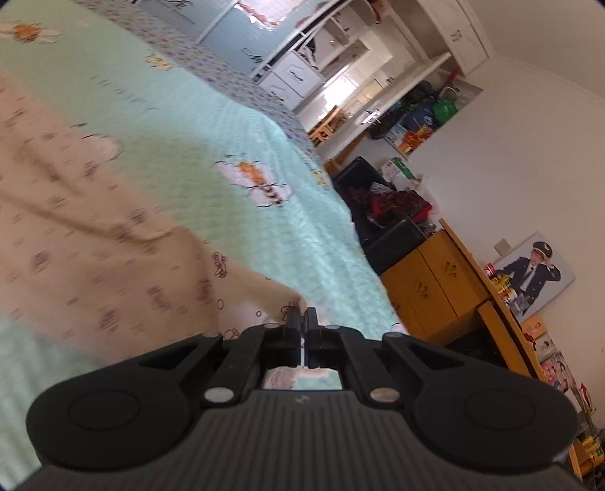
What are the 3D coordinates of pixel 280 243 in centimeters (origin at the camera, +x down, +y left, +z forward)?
(-0.6, 3.1, 36.3)

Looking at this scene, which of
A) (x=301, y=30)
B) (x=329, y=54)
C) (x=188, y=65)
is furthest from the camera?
(x=329, y=54)

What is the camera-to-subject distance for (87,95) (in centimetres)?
23.3

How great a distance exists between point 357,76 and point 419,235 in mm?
2851

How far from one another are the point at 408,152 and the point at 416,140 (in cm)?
14.5

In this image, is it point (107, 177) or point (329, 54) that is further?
point (329, 54)

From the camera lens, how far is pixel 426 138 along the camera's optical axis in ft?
7.056

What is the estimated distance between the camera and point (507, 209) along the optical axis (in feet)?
4.557

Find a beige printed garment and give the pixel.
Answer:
(113, 246)

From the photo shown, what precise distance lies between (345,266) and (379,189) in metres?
1.305

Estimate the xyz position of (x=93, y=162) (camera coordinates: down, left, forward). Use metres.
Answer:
(-0.074, 0.184, 0.186)

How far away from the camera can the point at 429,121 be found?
2.174 meters

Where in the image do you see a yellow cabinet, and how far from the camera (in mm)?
[434, 286], 1065 mm

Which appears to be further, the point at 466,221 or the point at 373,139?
the point at 373,139

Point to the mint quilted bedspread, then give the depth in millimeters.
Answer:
[212, 125], 465 millimeters

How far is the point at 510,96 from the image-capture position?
1.607 m

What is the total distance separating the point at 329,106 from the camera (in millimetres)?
3598

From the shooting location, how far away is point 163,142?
0.306 metres

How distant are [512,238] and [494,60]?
1998 mm

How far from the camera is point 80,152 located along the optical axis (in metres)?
0.178
